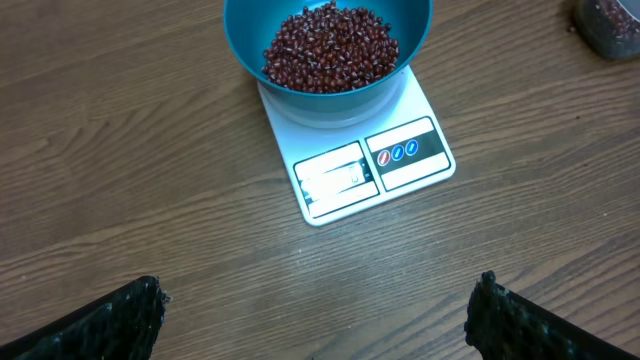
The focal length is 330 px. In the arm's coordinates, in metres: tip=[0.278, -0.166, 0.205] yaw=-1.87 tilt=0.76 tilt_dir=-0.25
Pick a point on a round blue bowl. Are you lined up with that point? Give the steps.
Round blue bowl: at (254, 16)
Spot straight below the gripper: (329, 287)
Offset right in the image: about -0.069 m
Offset up in the image: about 0.235 m
Image right, in the arm's axes = (cos(yaw), sin(yaw)) = (cos(-1.87), sin(-1.87)) = (-0.295, -0.956)
Image up, in the arm's axes = (-sin(yaw), cos(yaw)) = (0.956, -0.295)
Move = offset right * image right + offset up * image up = -0.069 * (-0.295, -0.956) + 0.235 * (0.956, -0.295) = (0.245, -0.003) m
Target = tip + move = (0.278, -0.166) + (0.245, -0.003) = (0.523, -0.169) m
Length of the move = sqrt(0.245^2 + (-0.003)^2) = 0.245 m
Lined up (within 0.02 m)? 0.245 >= 0.02, so no
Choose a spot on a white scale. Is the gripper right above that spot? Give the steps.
White scale: at (365, 161)
Spot straight below the gripper: (329, 287)
Offset right in the image: about 0.033 m
Offset up in the image: about 0.115 m
Image right, in the arm's axes = (cos(yaw), sin(yaw)) = (cos(-1.87), sin(-1.87)) = (-0.295, -0.956)
Image up, in the arm's axes = (-sin(yaw), cos(yaw)) = (0.956, -0.295)
Move = offset right * image right + offset up * image up = 0.033 * (-0.295, -0.956) + 0.115 * (0.956, -0.295) = (0.100, -0.065) m
Target = tip + move = (0.278, -0.166) + (0.100, -0.065) = (0.378, -0.231) m
Length of the move = sqrt(0.100^2 + (-0.065)^2) = 0.119 m
Lined up (within 0.02 m)? 0.119 >= 0.02, so no
